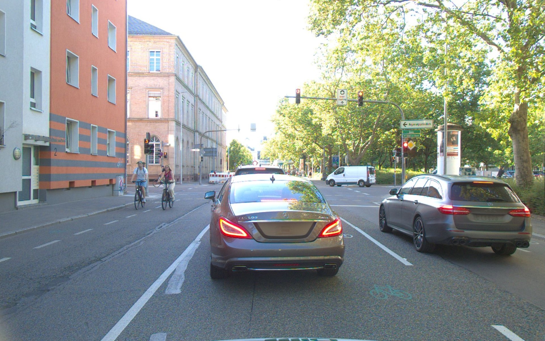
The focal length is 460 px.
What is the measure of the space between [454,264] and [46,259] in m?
7.12

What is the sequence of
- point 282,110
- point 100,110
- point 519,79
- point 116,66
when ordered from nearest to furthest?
point 519,79, point 100,110, point 116,66, point 282,110

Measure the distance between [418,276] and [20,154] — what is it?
13827 millimetres

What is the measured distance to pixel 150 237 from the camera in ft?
35.2

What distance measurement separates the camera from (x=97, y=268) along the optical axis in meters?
7.41

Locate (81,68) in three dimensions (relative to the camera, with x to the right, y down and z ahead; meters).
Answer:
(-8.82, -4.24, 20.62)

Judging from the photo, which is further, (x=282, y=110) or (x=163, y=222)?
(x=282, y=110)

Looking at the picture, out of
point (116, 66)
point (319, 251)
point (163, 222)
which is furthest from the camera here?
point (116, 66)

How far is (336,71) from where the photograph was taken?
50.4 m

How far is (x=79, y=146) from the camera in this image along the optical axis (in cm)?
2050

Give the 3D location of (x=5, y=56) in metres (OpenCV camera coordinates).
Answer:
(-8.71, -3.41, 14.71)

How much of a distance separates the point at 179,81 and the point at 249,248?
4286cm

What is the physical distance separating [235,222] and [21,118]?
13111mm

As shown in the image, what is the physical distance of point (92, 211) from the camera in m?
16.5

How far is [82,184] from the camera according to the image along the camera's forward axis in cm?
2085

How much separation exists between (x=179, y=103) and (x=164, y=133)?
4.22m

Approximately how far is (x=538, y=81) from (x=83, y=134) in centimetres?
1949

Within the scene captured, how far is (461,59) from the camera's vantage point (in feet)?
60.8

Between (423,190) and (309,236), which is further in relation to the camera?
(423,190)

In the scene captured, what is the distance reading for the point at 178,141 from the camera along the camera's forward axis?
153ft

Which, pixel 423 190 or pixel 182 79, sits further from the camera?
pixel 182 79

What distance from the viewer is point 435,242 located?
8441mm

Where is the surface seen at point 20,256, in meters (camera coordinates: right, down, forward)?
(-4.63, 1.53, 8.29)
